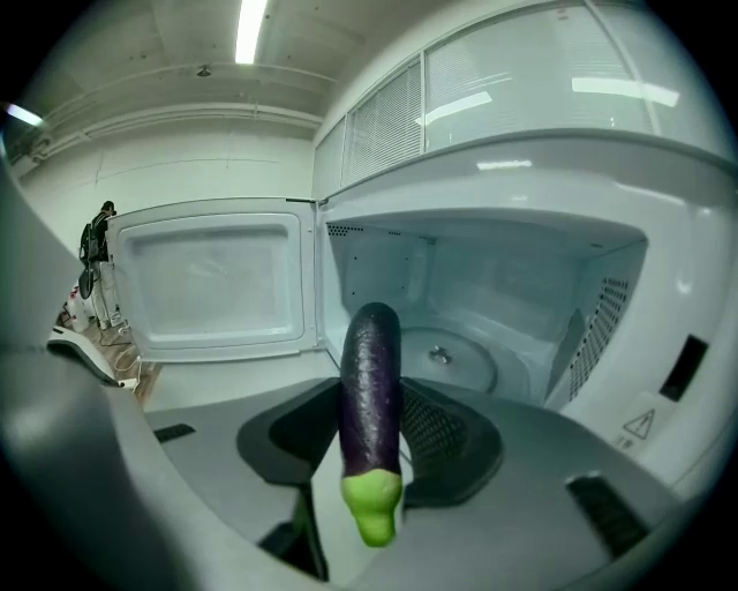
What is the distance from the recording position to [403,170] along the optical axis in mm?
100

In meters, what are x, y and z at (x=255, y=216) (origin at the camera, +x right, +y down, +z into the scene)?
(-0.149, -0.101, 0.195)

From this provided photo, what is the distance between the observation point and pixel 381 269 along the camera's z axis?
331 mm

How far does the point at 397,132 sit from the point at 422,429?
1453mm

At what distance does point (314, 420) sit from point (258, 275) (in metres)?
0.23

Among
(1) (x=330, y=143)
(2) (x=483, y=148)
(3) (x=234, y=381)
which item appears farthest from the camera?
(1) (x=330, y=143)

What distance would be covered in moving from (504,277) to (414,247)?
0.19 metres

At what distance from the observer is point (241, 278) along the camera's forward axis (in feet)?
0.72

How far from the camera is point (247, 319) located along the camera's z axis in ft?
0.78

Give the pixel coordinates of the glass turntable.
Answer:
[453, 360]

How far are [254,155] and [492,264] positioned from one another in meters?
3.19

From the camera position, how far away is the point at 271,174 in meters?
2.11

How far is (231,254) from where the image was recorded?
0.20 metres

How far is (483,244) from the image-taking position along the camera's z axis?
298 millimetres

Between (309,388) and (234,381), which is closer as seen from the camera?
(309,388)

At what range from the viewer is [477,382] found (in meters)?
0.19

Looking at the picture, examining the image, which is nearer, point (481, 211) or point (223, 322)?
point (481, 211)

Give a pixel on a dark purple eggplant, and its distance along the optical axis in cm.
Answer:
[371, 380], 9.4 cm

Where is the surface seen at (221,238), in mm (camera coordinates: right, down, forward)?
(-200, -74, 190)
